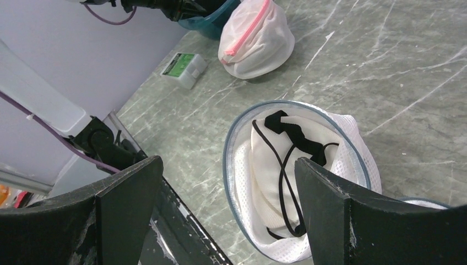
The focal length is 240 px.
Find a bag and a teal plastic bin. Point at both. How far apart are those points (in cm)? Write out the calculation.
Bag: at (256, 44), depth ≈ 41.6 cm
Teal plastic bin: at (208, 25), depth ≈ 58.9 cm
Difference across the image ≈ 15.3 cm
Depth difference = 58.9 - 41.6 = 17.3 cm
Distance = √(difference across the image² + depth difference²) = √(15.3² + 17.3²) = 23.1 cm
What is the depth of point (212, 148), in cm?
46.4
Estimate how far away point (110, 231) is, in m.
0.089
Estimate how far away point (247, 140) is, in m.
0.292
